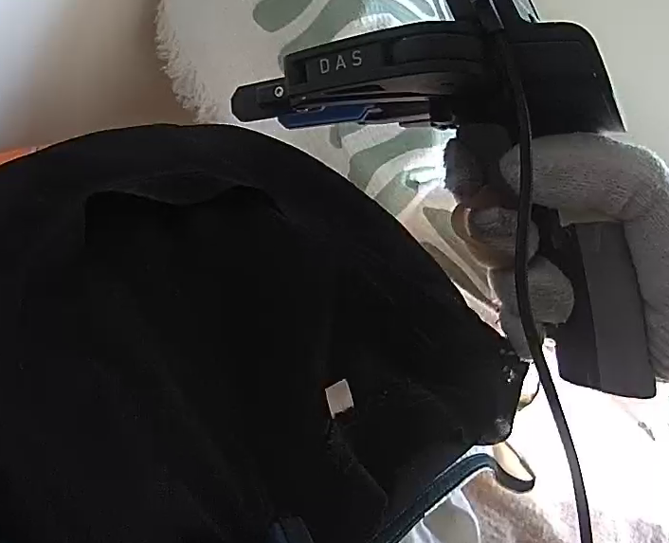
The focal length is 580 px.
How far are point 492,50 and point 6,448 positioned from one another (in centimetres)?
19.0

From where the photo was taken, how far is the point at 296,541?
0.10m

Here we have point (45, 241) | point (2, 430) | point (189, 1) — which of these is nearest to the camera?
point (2, 430)

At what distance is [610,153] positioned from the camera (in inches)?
7.36

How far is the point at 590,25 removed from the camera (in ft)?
3.52

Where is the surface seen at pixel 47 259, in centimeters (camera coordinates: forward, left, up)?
(16.0, 8.5, 0.6)

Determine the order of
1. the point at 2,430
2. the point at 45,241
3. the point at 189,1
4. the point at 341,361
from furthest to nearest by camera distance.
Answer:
the point at 189,1 → the point at 341,361 → the point at 45,241 → the point at 2,430

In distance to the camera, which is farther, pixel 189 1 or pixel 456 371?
pixel 189 1

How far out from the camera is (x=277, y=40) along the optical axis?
53.7cm

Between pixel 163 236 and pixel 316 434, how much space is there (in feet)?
0.28

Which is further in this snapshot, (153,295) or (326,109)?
(326,109)

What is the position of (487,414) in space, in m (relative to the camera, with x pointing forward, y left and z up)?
(0.226, -0.064, -0.054)

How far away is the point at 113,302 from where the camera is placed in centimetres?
15.6

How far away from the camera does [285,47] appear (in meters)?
0.54

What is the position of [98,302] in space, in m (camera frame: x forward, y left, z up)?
(0.154, 0.066, -0.008)

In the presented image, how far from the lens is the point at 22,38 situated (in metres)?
0.44

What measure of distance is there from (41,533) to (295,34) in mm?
521

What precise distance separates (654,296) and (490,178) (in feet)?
0.25

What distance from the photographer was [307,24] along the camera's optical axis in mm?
527

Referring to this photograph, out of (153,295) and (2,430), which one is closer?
(2,430)

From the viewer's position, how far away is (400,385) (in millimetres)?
203

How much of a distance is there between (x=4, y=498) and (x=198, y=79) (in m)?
0.50

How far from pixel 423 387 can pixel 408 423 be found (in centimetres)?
2.1
